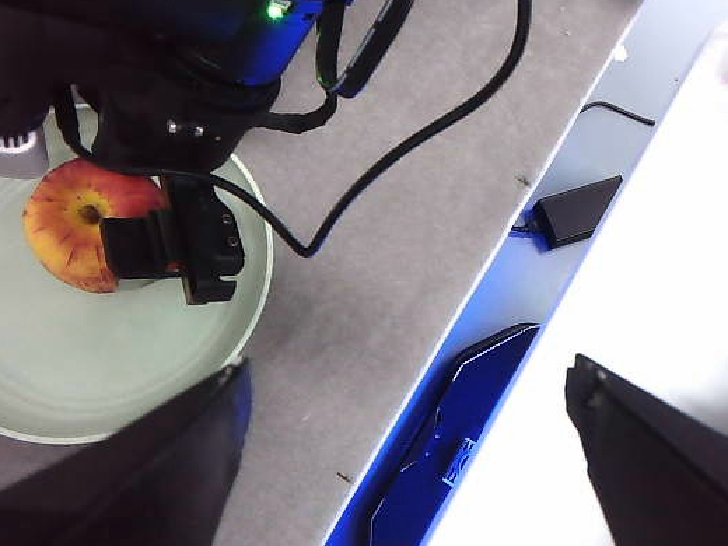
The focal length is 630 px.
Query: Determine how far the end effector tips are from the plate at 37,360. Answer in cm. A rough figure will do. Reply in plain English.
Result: 31 centimeters, roughly.
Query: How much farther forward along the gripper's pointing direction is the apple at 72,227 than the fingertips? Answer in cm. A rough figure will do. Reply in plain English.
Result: That'd be 20 centimeters.
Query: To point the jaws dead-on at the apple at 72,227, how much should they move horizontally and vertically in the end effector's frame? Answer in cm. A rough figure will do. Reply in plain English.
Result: Move 18 centimeters to the left and 3 centimeters down.
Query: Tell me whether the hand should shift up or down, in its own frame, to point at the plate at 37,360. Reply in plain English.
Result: Shift down.
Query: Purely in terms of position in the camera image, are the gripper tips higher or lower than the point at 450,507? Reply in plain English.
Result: In the camera image, the gripper tips appear higher than the point at 450,507.
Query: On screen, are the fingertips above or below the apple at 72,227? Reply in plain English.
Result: In the picture, the fingertips are below the apple at 72,227.
